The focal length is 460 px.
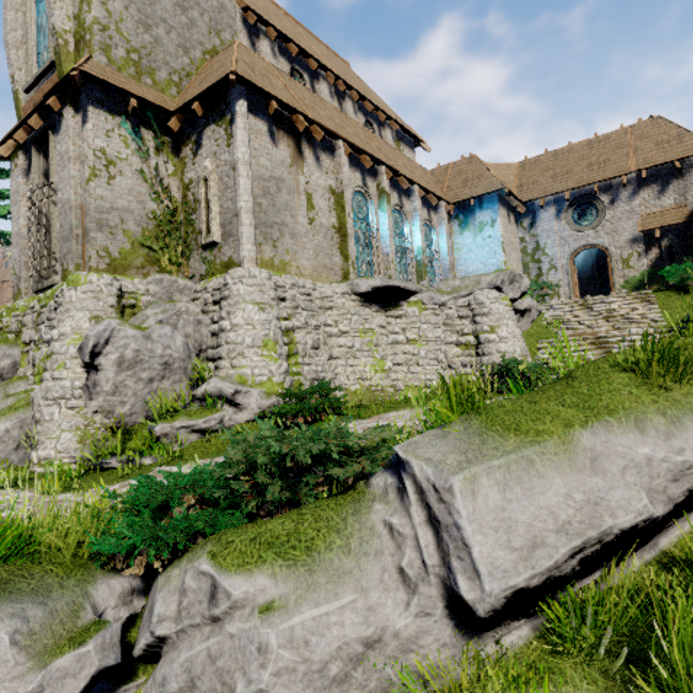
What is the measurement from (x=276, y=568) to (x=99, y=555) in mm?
1985

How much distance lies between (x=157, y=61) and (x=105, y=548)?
16.3 meters

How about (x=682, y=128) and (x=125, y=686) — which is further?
(x=682, y=128)

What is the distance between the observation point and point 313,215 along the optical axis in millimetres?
16626

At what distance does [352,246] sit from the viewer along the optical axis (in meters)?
17.7

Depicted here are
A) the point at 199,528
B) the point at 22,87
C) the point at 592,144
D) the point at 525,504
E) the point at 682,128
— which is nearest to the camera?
the point at 525,504

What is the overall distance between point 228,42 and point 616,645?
2153cm

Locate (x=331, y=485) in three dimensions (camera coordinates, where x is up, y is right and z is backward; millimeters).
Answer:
(-1937, -199, -6474)

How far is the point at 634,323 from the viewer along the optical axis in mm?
18451

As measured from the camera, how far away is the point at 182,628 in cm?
460

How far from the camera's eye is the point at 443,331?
54.1ft

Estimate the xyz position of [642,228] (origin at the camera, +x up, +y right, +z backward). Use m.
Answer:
(5.74, 14.47, -22.57)

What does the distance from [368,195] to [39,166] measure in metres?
12.0

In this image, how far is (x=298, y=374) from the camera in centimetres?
1365

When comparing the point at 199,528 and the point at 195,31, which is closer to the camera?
the point at 199,528

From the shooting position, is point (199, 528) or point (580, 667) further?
point (199, 528)

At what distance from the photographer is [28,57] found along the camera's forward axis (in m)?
16.0

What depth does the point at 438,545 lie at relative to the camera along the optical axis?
4460 mm

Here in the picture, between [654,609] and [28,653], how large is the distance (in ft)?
17.7

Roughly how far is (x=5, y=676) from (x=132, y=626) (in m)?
1.73

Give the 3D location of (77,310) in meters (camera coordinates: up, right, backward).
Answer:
(0.95, -6.99, -12.12)

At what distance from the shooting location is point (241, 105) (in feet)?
46.3

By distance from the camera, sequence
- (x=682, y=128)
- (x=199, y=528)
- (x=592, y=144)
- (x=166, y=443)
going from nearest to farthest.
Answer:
(x=199, y=528), (x=166, y=443), (x=682, y=128), (x=592, y=144)
